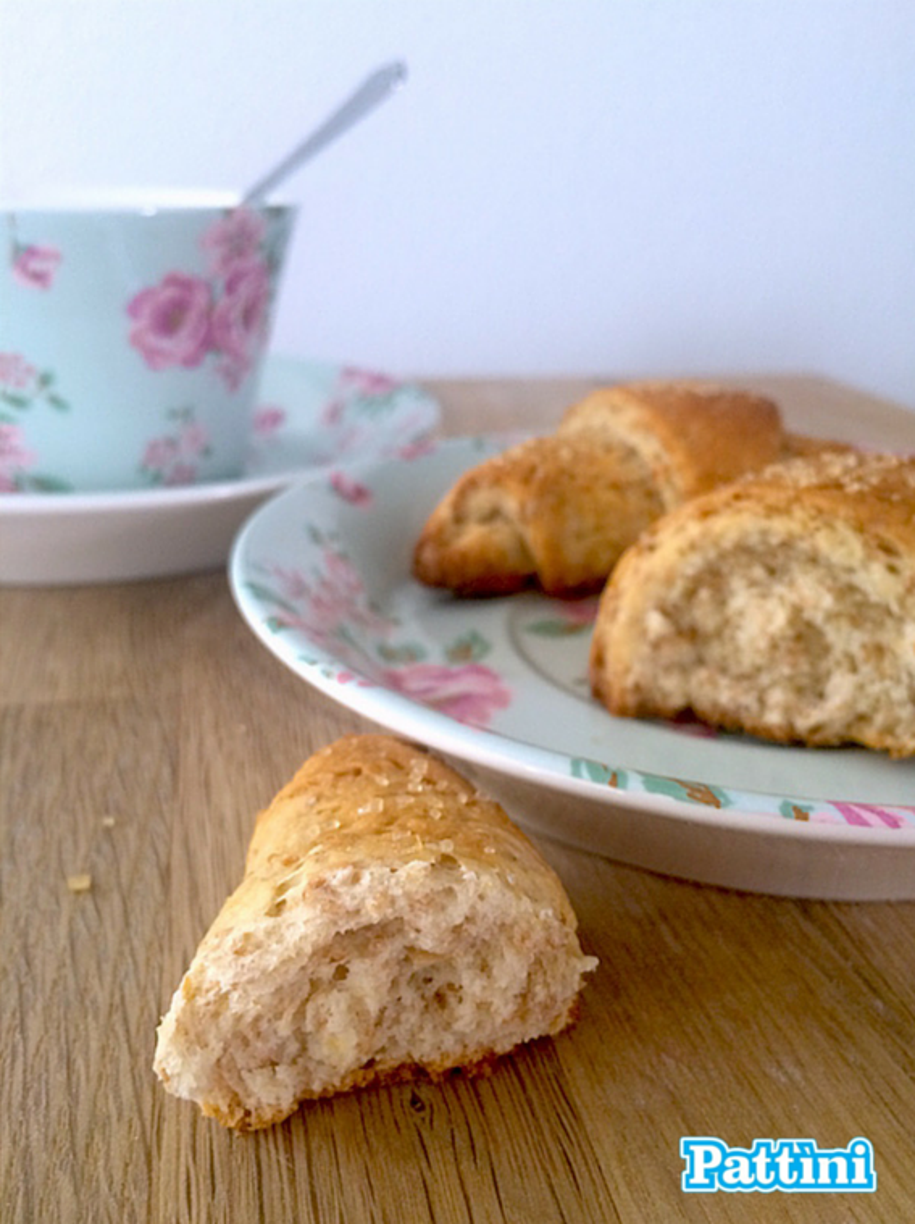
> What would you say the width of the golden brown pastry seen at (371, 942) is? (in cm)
6.2
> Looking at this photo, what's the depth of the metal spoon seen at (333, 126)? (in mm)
362
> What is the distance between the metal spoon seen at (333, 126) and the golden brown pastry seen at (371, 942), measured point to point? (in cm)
21.1
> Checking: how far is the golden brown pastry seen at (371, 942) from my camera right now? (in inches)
8.8
